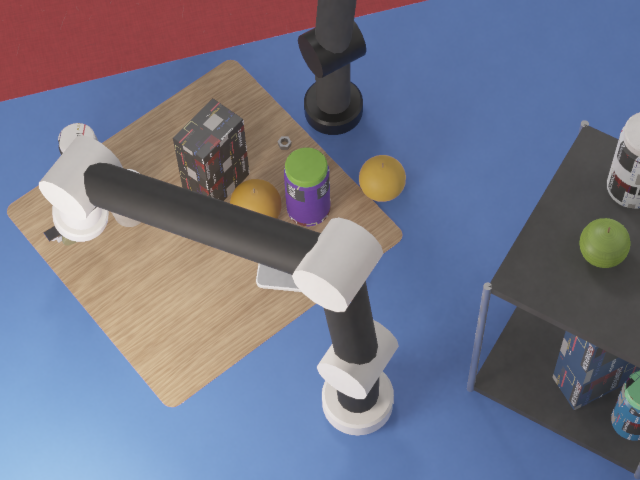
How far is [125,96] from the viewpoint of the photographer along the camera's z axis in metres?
2.478

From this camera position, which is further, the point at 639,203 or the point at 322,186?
the point at 322,186

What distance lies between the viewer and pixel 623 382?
7.177 ft

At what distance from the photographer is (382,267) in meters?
2.317

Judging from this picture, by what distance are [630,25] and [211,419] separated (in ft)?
3.200

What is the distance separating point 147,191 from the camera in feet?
6.472

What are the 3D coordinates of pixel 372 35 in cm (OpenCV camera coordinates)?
(8.8, -34.3, 252.7)

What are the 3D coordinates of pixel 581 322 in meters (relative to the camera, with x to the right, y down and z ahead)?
(0.329, 0.104, 1.898)

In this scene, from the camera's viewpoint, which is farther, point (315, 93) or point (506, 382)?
point (315, 93)

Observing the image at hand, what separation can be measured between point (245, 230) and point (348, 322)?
17.7cm

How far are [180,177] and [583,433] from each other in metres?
0.727

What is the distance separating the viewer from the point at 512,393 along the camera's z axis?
2197 millimetres

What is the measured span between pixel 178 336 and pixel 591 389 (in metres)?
0.615

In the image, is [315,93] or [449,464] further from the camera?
[315,93]

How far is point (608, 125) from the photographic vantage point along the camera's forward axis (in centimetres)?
243.1

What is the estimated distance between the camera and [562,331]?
7.358 ft

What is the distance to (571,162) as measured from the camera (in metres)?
2.011

